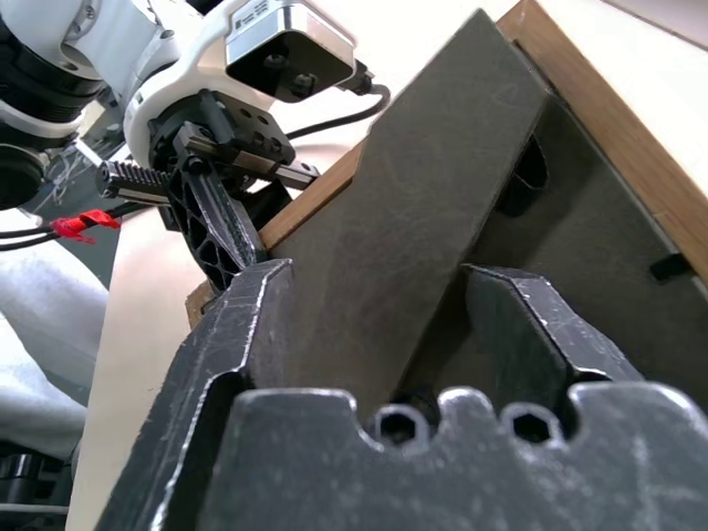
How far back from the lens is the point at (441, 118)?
~10.1cm

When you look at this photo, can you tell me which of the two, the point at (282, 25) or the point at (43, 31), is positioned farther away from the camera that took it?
the point at (43, 31)

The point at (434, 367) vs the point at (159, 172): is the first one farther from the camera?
no

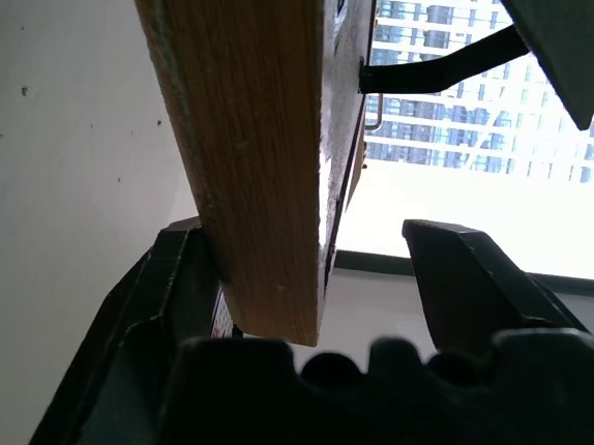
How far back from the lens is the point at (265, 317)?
~10.6cm

